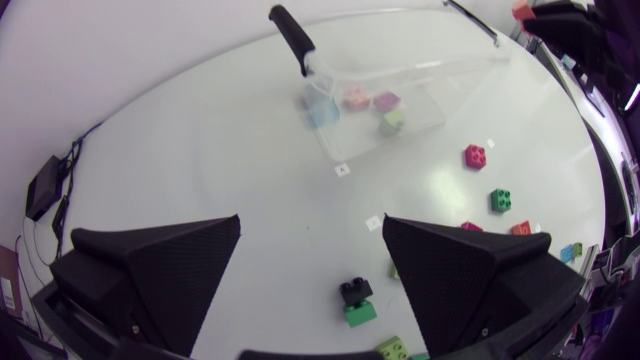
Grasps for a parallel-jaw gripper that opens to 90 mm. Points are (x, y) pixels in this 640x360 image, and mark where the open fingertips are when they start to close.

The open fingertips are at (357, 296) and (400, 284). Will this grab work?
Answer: No

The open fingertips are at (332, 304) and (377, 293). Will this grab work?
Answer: Yes

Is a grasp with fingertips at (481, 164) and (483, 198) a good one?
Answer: No

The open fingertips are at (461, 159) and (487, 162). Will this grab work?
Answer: Yes

